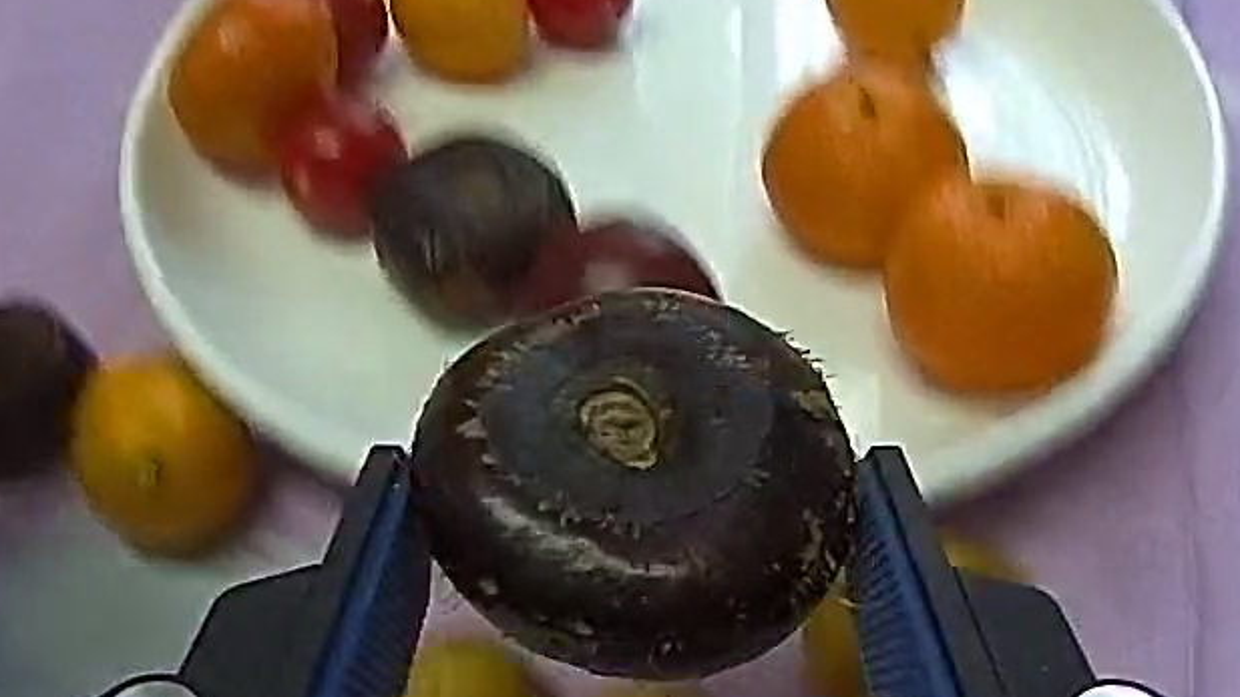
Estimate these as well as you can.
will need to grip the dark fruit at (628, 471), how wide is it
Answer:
Close to 4.0 cm.
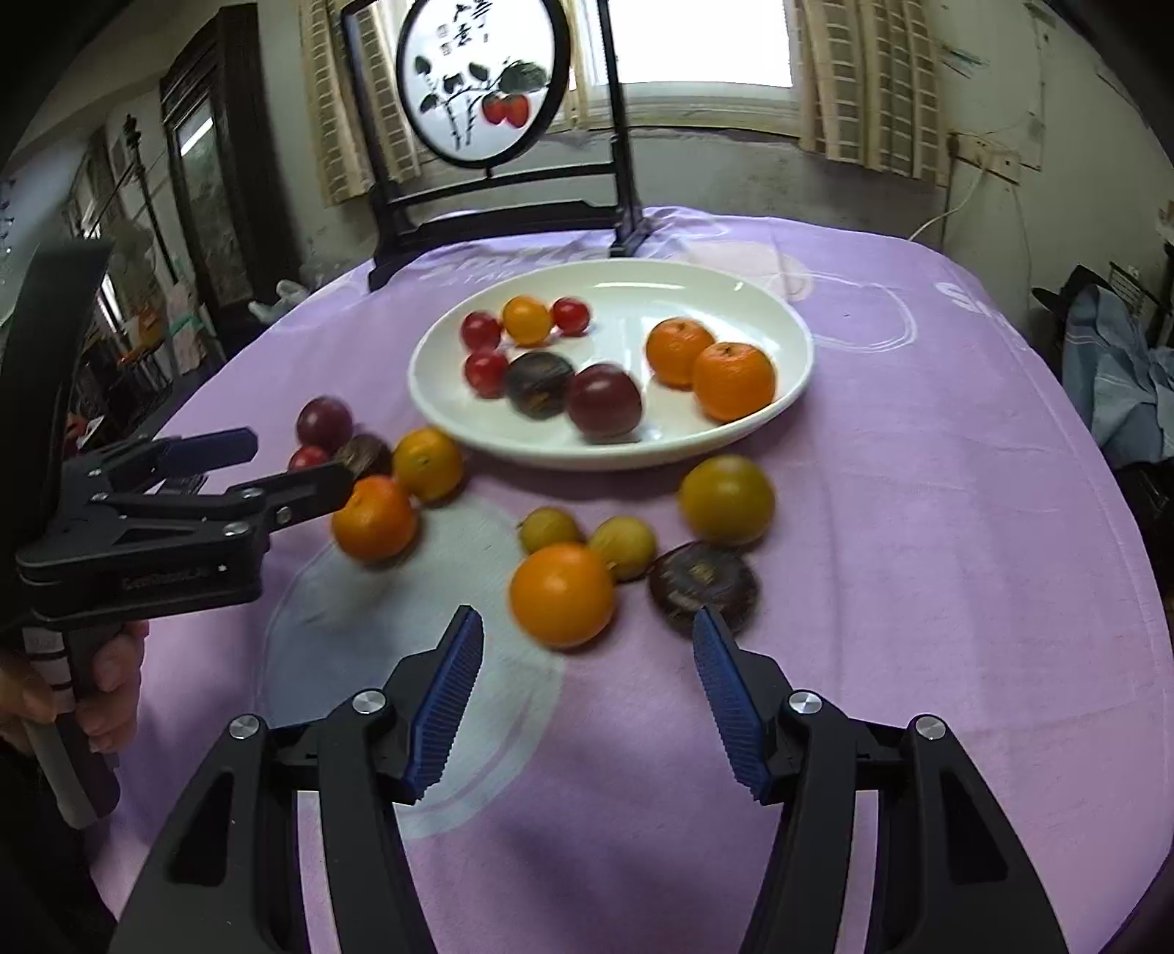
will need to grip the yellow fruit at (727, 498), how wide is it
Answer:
Close to 3.7 cm.
